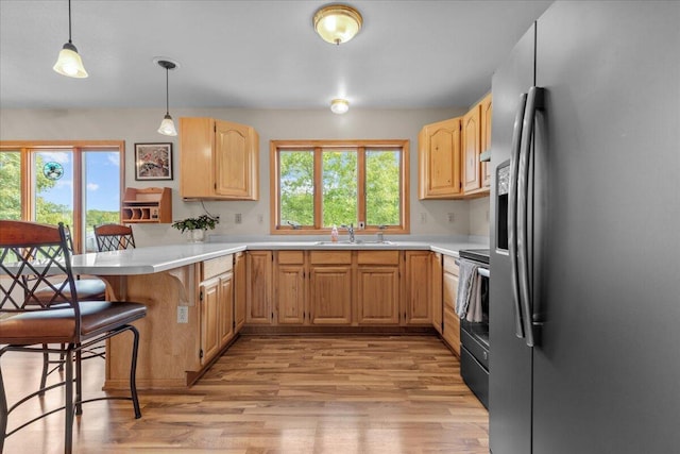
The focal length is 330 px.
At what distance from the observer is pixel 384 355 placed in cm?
262

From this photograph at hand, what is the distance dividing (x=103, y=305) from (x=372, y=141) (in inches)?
115

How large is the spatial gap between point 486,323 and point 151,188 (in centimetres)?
358

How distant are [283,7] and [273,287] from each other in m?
2.27

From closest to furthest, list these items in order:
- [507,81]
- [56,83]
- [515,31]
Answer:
[507,81] → [515,31] → [56,83]

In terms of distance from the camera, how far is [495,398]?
1.23 metres

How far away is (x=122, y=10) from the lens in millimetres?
2045

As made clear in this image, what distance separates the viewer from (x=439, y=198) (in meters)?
3.52

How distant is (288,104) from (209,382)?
2.78m

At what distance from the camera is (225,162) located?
129 inches

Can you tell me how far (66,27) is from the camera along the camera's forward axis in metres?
2.22

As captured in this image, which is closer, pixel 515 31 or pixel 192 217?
pixel 515 31

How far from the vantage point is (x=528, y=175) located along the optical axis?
2.88 ft

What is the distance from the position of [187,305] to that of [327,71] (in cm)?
217

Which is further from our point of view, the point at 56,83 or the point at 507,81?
the point at 56,83

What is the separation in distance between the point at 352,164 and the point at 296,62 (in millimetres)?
1380

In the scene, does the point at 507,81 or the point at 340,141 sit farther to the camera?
the point at 340,141

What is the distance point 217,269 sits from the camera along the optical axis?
97.9 inches

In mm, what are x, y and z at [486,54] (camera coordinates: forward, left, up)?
(2547, -1144, 1348)

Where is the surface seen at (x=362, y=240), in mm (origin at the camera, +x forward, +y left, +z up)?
(3701, -260, -157)

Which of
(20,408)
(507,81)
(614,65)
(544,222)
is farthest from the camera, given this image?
(20,408)

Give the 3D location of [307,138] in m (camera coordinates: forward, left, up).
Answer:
(3.72, 0.37, 1.01)

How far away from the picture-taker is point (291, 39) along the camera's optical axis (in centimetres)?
235
